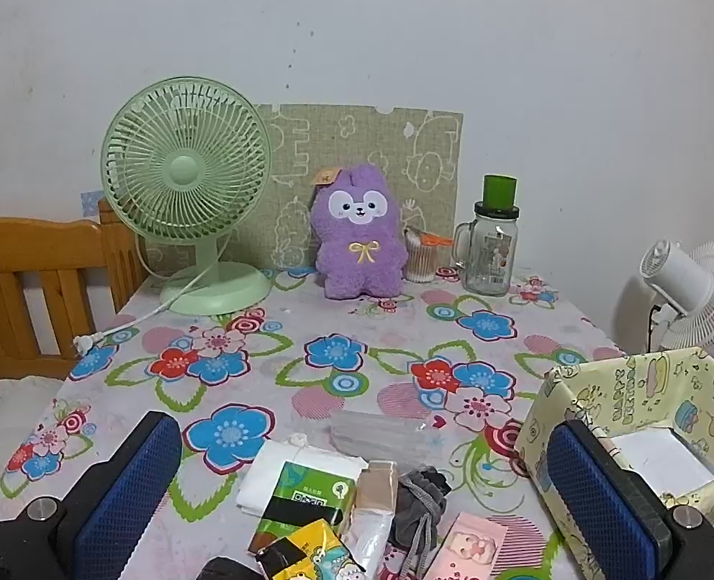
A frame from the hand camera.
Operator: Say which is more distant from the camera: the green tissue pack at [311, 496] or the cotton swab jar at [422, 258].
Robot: cotton swab jar
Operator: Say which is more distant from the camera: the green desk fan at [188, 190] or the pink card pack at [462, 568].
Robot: green desk fan
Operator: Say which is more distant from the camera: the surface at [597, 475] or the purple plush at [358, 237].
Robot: purple plush at [358, 237]
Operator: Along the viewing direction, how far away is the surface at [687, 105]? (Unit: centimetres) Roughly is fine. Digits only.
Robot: 74
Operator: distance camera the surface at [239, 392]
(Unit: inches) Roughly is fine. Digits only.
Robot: 17
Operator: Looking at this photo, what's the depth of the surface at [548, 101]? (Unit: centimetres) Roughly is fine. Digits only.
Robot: 72
